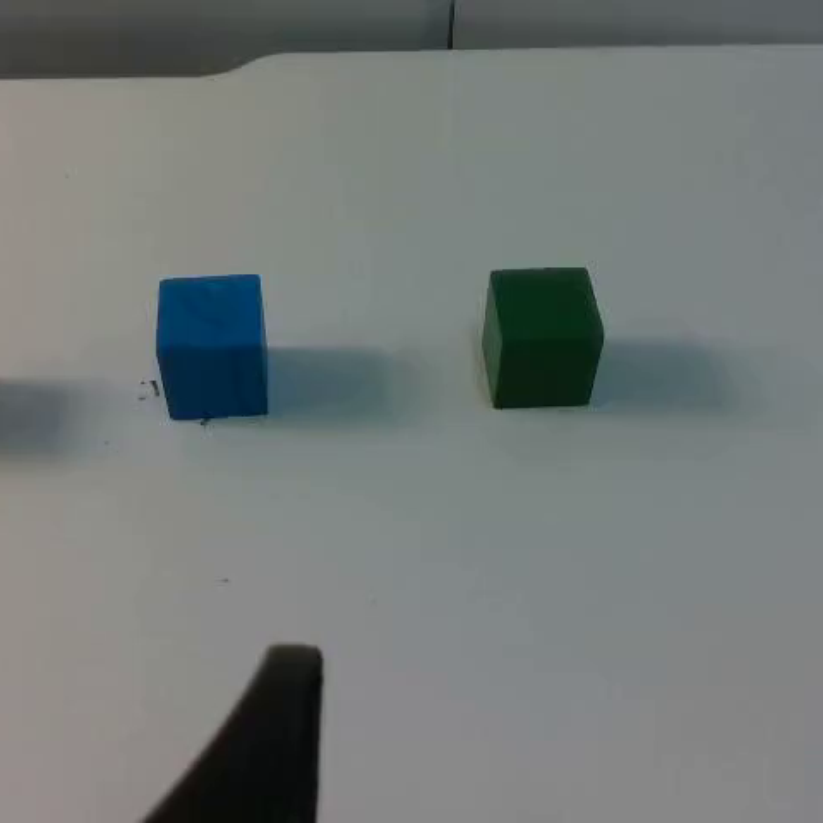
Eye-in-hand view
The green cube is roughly 61 mm across.
